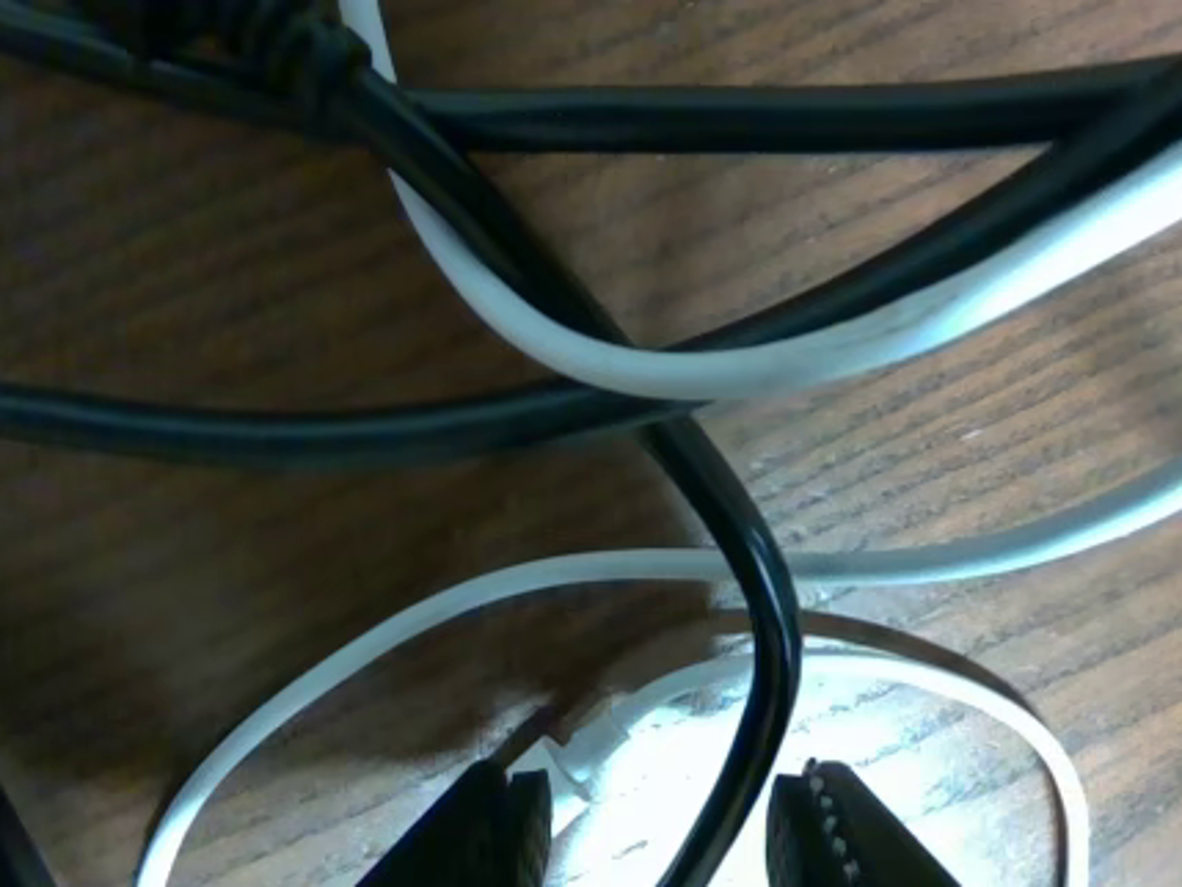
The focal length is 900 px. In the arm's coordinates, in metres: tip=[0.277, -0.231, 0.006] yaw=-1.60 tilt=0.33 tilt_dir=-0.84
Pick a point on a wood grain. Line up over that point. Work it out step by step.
Wood grain: pixel (45, 232)
Where the gripper would land: (625, 744)
Offset right in the picture ≈ -0.056 m
Offset up in the picture ≈ 0.059 m
Picture right, in the arm's axes = (cos(yaw), sin(yaw)) = (cos(-1.60), sin(-1.60)) = (-0.029, -1.000)
Picture up, in the arm's axes = (-sin(yaw), cos(yaw)) = (1.000, -0.029)
Move = offset right × picture right + offset up × picture up = -0.056 × (-0.029, -1.000) + 0.059 × (1.000, -0.029) = (0.061, 0.054) m
Goal = tip + move = (0.277, -0.231) + (0.061, 0.054) = (0.338, -0.177) m
Distance to move = √(0.061² + 0.054²) = 0.081 m
Lined up before moving (within 0.02 m)? 0.081 ≥ 0.02, so no
